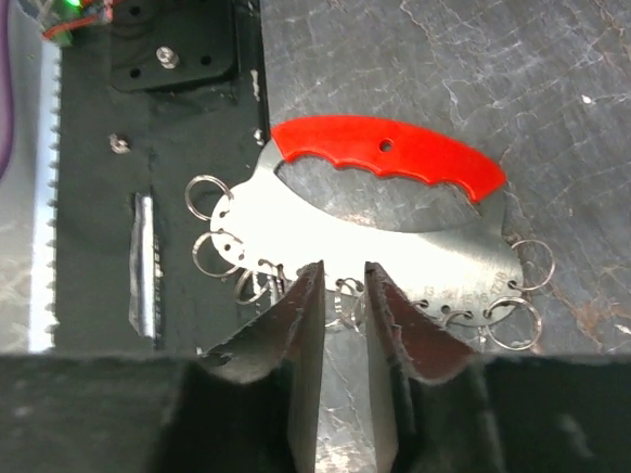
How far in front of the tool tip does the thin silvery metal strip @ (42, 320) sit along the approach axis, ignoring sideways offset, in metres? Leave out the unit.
0.026
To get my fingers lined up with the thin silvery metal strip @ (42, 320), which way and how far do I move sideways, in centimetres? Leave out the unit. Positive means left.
15.2
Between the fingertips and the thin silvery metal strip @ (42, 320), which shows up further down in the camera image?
the thin silvery metal strip @ (42, 320)
